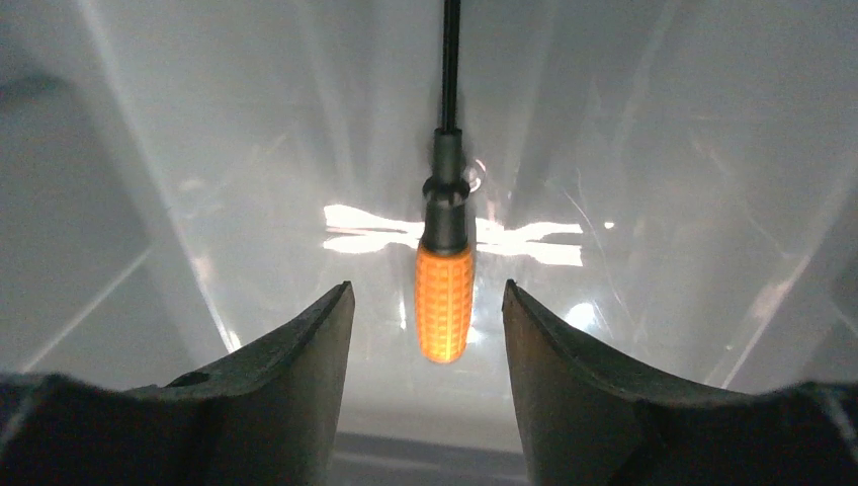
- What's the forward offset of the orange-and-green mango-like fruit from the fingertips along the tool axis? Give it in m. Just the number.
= No orange-and-green mango-like fruit in this image
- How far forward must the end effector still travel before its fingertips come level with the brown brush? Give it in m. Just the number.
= Not visible
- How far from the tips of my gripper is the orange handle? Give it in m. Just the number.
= 0.016
